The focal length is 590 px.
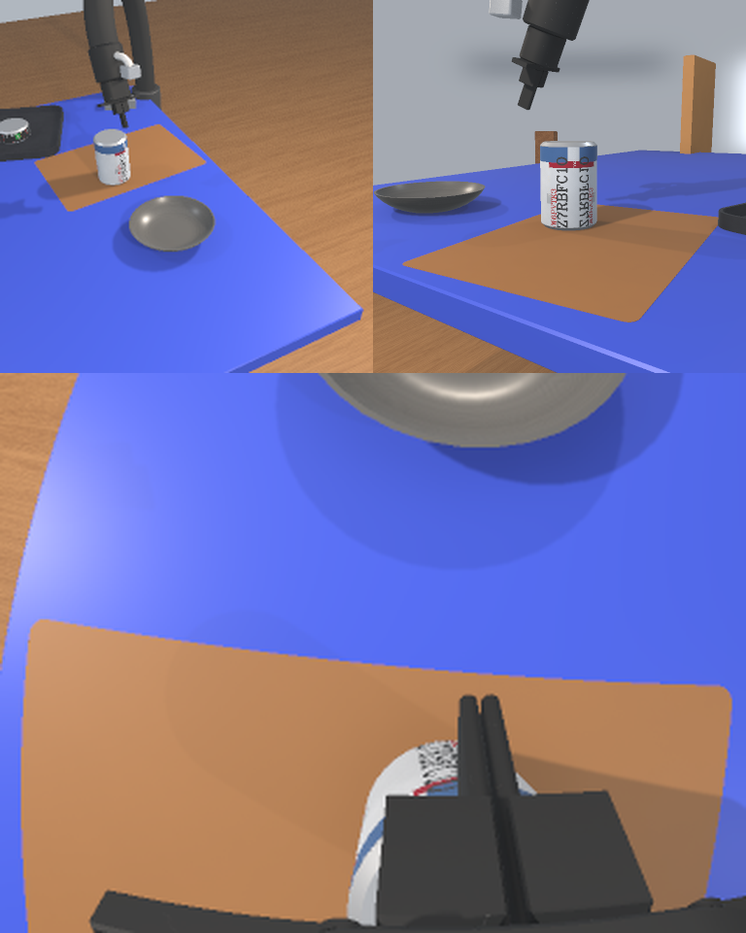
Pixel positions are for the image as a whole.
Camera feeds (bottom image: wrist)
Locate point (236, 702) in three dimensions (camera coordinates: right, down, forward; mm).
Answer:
(-63, 23, 267)

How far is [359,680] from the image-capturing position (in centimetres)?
26.5

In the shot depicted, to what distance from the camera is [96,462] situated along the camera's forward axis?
270 millimetres

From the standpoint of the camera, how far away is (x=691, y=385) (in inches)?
10.14

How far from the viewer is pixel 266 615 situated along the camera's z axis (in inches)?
10.51

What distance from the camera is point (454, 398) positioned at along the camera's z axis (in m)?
0.257

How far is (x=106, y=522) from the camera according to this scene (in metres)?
0.270

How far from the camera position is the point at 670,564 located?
0.850ft

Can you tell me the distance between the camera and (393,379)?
0.841 feet

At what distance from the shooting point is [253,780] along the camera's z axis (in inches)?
10.53
